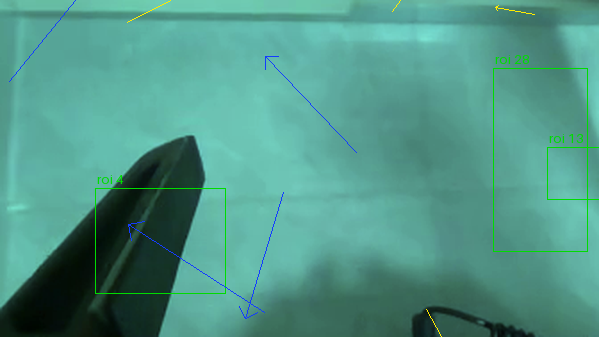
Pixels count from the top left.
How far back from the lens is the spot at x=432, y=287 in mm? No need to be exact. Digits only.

780

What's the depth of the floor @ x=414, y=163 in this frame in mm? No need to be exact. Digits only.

824

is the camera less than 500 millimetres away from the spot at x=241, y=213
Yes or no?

No

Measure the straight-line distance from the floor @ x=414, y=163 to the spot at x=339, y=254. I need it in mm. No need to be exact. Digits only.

171

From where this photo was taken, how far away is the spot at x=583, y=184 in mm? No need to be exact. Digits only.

838

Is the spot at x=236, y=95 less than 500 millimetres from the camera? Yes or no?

No

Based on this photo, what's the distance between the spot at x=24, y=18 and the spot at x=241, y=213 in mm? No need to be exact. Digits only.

378

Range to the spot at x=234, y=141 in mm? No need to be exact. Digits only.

807

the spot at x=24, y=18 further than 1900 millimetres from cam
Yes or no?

No

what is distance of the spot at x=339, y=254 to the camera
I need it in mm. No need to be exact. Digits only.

782

